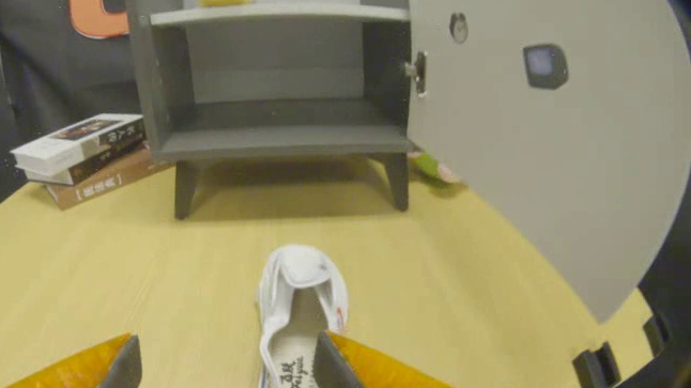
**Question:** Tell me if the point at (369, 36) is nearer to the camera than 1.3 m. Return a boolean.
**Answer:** true

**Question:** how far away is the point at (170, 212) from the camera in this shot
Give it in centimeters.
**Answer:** 50.3 cm

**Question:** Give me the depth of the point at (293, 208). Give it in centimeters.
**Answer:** 54.5 cm

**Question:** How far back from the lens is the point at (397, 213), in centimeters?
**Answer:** 56.0 cm

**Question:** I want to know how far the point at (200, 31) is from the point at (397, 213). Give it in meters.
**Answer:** 0.532 m

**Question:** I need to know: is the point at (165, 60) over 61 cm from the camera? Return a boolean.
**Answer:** false

